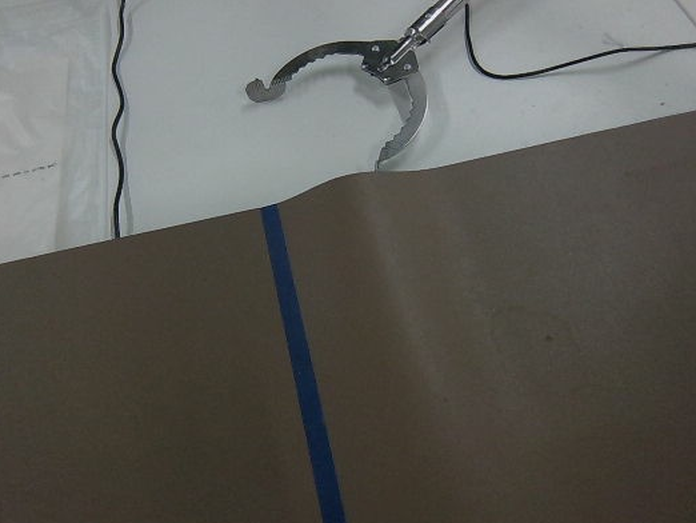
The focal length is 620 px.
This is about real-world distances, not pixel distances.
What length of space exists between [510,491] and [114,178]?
1.295 ft

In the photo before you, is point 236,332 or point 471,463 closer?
point 471,463

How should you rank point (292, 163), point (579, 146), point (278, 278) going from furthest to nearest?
point (292, 163) > point (579, 146) > point (278, 278)

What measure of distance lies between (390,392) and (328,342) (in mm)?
40

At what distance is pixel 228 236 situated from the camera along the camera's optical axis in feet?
1.142

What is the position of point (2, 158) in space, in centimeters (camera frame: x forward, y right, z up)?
(52.7, -29.8, 8.9)

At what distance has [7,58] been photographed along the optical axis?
59.1 cm

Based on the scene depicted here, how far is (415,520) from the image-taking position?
0.268 m

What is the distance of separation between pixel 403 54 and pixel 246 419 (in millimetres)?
363

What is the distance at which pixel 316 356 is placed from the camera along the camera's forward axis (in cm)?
30.8

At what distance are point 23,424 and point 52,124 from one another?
0.334 meters

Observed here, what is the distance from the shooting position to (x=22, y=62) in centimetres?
58.7

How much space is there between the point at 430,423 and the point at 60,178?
0.385 meters

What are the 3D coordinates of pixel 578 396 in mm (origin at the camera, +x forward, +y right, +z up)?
(292, 107, -63)

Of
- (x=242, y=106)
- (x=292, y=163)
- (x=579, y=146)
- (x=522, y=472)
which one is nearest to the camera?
(x=522, y=472)

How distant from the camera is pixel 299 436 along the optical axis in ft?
0.948

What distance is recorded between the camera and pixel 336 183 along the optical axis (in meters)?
0.356

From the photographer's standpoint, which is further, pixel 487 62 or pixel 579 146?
pixel 487 62

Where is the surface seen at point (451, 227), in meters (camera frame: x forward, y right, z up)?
(0.344, 0.057, 0.019)

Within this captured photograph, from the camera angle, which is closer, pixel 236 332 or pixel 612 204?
pixel 236 332

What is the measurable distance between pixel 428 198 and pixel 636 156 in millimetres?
124

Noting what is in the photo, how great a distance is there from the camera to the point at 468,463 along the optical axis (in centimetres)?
27.9

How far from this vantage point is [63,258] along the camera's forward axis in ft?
1.136
